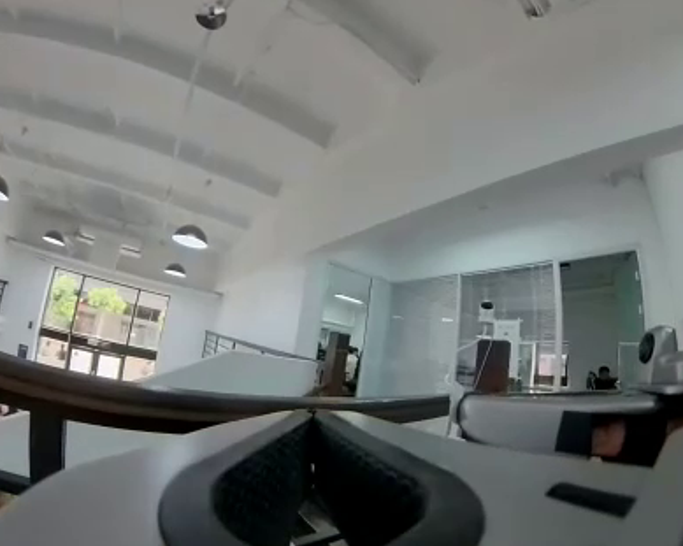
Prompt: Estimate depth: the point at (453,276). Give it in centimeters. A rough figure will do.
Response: 357

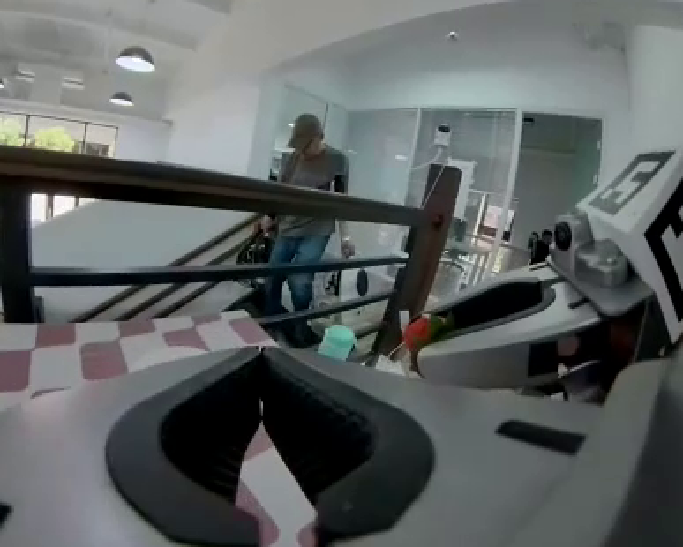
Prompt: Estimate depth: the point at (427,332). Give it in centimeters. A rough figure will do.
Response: 16

